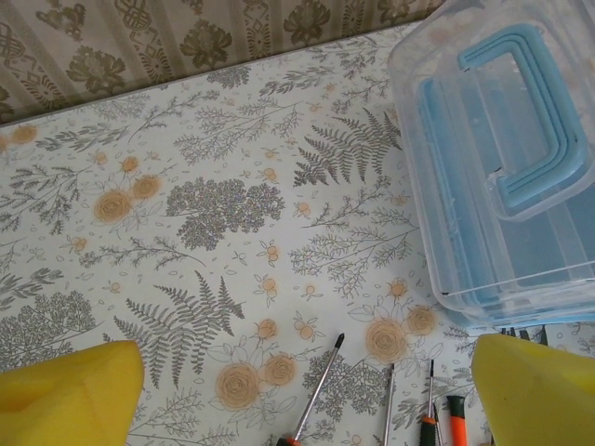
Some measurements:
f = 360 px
Were the blue handle at pixel (556, 116) dragged directly away from the gripper, would it drift left or right in this view?
right

If someone viewed this photo upside down, would the blue handle at pixel (556, 116) look lower than the screwdriver shaft at pixel (321, 385) to them?
yes

From the camera's view, is it false that the blue handle at pixel (556, 116) is to the right of the gripper?
no

Treating the image as a 2D array with row 0 at the bottom, is the screwdriver shaft at pixel (321, 385) in a higher-numbered row than the blue handle at pixel (556, 116)?
no

